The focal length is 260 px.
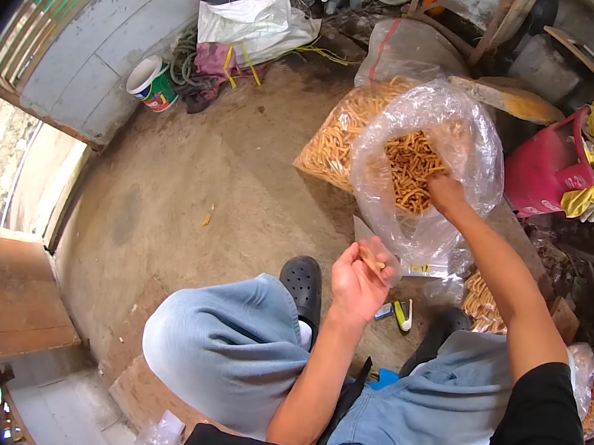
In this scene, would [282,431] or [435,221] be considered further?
[435,221]

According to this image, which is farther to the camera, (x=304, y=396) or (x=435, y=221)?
(x=435, y=221)

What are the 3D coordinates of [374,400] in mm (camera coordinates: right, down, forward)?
(133, 341, 385)

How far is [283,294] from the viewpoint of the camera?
509mm

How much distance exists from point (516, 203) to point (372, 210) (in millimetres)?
545

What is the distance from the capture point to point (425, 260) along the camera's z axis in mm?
512

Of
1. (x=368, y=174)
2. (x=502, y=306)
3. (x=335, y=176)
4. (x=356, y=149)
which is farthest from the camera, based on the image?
(x=335, y=176)

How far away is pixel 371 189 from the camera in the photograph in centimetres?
46.9

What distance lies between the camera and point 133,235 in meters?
0.865

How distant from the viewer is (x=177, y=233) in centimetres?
79.9

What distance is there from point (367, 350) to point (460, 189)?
19.54 inches

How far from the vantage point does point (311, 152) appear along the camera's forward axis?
0.636 m

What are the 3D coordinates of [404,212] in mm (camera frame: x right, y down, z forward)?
(260, -26, 583)

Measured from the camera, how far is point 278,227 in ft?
2.406

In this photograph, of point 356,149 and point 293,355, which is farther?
point 356,149

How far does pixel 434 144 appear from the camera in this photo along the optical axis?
20.25 inches

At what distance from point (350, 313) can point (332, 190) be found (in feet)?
1.437

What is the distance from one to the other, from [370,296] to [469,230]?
0.210m

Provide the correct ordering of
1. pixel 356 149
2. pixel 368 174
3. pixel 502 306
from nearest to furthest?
pixel 502 306 → pixel 356 149 → pixel 368 174

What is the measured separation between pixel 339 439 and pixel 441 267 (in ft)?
1.673

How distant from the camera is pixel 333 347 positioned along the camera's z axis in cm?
31.5

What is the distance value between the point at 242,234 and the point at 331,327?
49.1 cm

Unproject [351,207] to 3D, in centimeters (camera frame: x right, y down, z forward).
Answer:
(14.9, -4.2, 69.8)
